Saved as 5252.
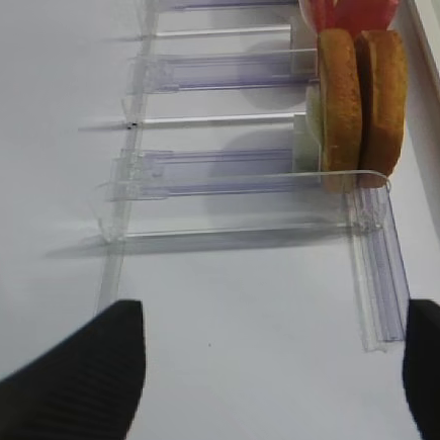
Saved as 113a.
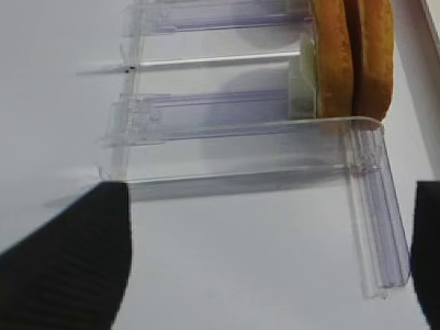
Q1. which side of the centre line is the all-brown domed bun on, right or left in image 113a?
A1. Right.

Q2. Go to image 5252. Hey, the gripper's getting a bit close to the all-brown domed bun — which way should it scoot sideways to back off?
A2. Left.

